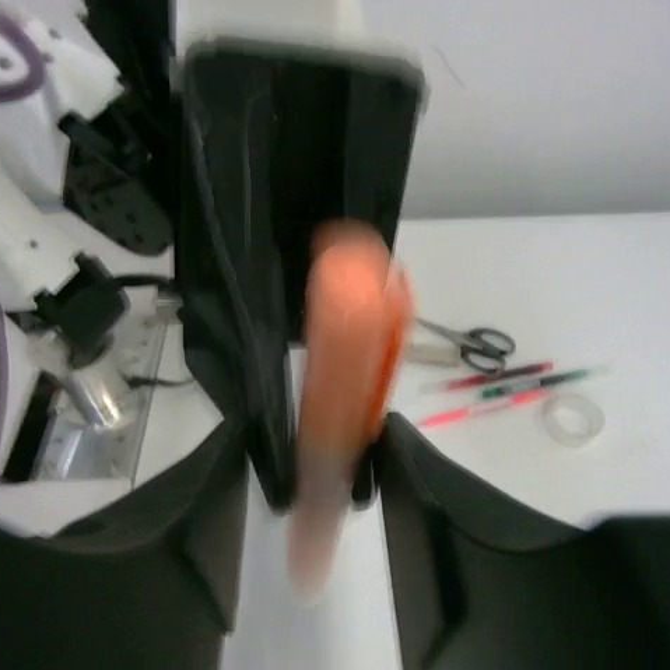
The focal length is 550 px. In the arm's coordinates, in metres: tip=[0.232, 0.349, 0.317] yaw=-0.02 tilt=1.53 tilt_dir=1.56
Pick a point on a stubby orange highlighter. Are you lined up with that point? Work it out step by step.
Stubby orange highlighter: pixel (360, 304)
Going straight down, the gripper lands at: (333, 658)
Offset right in the picture ~ 0.010 m
Offset up in the picture ~ -0.017 m, after correcting for the viewing angle (in raw pixels, the point is above the landing spot)
Picture right, in the arm's axes = (cos(yaw), sin(yaw)) = (cos(-0.02), sin(-0.02)) = (1.000, -0.020)
Picture up, in the arm's axes = (-sin(yaw), cos(yaw)) = (0.020, 1.000)
Move = offset right * picture right + offset up * picture up = 0.010 * (1.000, -0.020) + (-0.017) * (0.020, 1.000) = (0.010, -0.017) m
Target = tip + move = (0.232, 0.349) + (0.010, -0.017) = (0.242, 0.332) m
Distance to move = sqrt(0.010**2 + (-0.017)**2) = 0.01972 m
Lined up (within 0.02 m)? 0.01972 < 0.02, so yes
